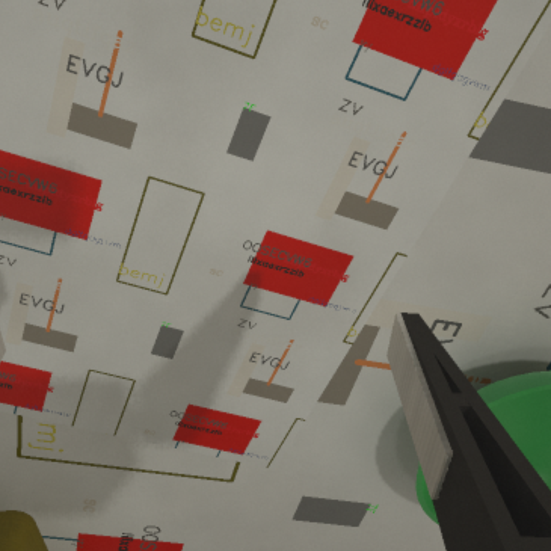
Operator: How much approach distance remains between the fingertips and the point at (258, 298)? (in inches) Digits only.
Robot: 3.4
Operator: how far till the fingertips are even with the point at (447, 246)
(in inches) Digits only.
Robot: 3.6
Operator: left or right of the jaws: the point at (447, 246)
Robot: right
